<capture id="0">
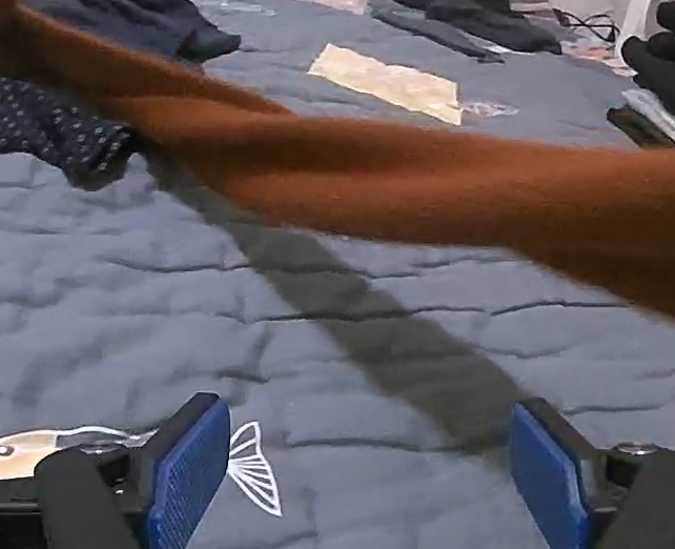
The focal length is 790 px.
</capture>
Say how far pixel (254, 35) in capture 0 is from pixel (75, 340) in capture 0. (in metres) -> The Euclidean distance from pixel (254, 35) in capture 0 to pixel (75, 340) in capture 0 measures 0.69 metres.
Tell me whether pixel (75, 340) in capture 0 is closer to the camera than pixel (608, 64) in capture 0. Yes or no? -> Yes
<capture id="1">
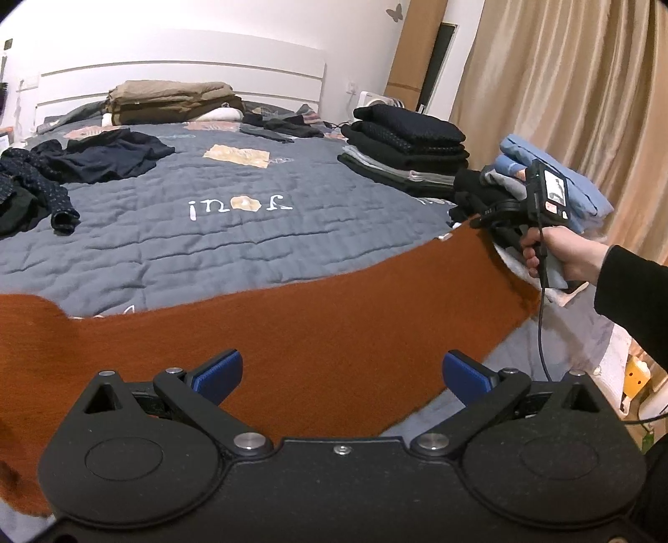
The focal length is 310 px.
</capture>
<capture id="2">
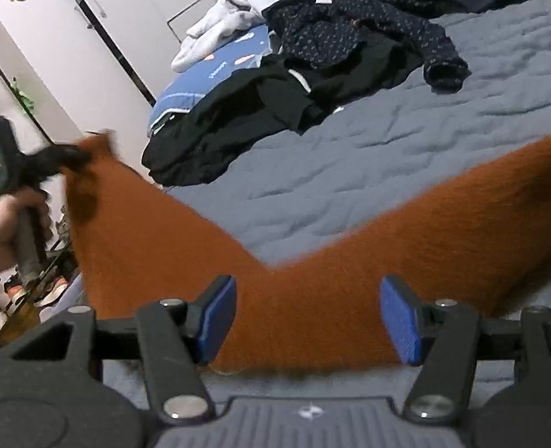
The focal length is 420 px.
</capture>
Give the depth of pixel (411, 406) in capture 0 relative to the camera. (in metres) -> Pixel (411, 406) in capture 0 lies at roughly 0.39 metres from the camera.
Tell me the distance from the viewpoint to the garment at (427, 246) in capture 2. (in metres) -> The range from the camera to the garment at (427, 246) in capture 2 is 0.23 metres.
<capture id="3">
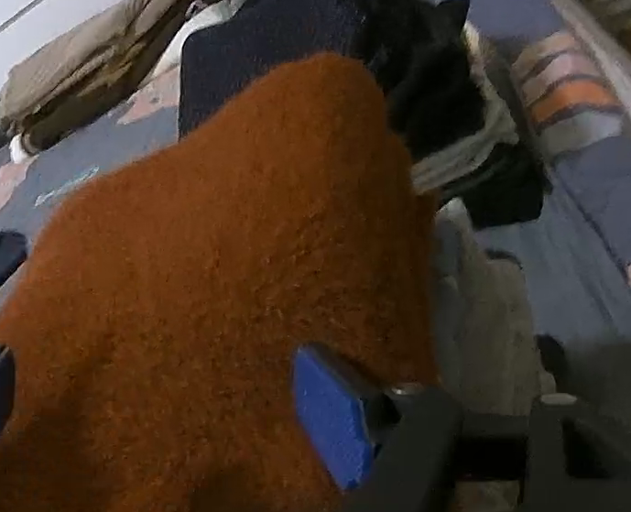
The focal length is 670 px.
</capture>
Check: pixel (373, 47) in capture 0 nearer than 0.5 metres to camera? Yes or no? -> No
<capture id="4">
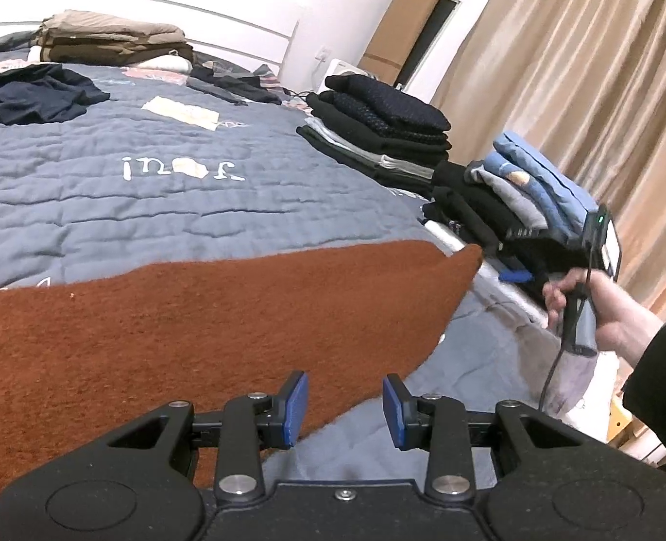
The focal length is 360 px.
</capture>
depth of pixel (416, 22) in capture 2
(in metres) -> The depth of pixel (416, 22) in capture 2 is 0.51 metres.
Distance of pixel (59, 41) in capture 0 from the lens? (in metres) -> The distance from the camera to pixel (59, 41) in capture 0 is 0.55 metres.
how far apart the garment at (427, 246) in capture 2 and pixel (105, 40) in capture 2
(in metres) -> Between the garment at (427, 246) in capture 2 and pixel (105, 40) in capture 2, the distance is 1.98 metres.
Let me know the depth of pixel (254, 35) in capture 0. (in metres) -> The distance between the lens and pixel (254, 35) in capture 0 is 0.97 metres.
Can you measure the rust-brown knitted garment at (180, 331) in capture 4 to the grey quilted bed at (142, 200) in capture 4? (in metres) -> As the crow flies, the rust-brown knitted garment at (180, 331) in capture 4 to the grey quilted bed at (142, 200) in capture 4 is 0.21 metres.
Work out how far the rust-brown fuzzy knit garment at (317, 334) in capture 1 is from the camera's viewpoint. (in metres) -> The rust-brown fuzzy knit garment at (317, 334) in capture 1 appears at a camera distance of 0.30 metres.
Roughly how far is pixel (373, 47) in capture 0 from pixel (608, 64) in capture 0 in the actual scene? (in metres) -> The Euclidean distance from pixel (373, 47) in capture 0 to pixel (608, 64) in capture 0 measures 0.60 metres.
